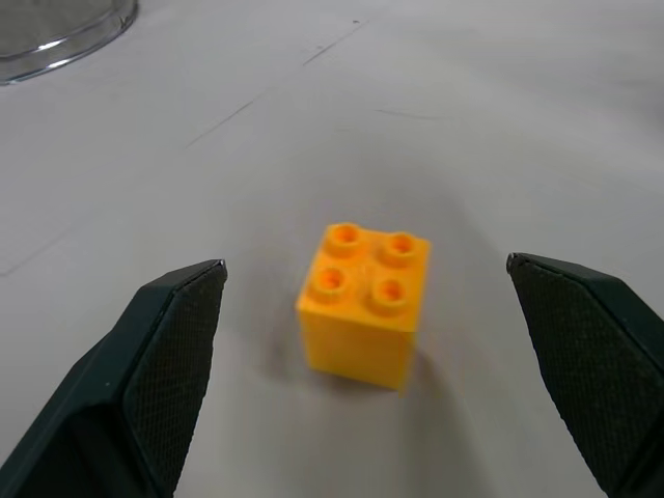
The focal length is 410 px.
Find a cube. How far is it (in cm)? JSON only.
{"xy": [365, 304], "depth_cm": 10.7}
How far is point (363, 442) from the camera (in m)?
0.117
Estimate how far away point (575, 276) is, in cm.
7.6
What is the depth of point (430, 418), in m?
0.121
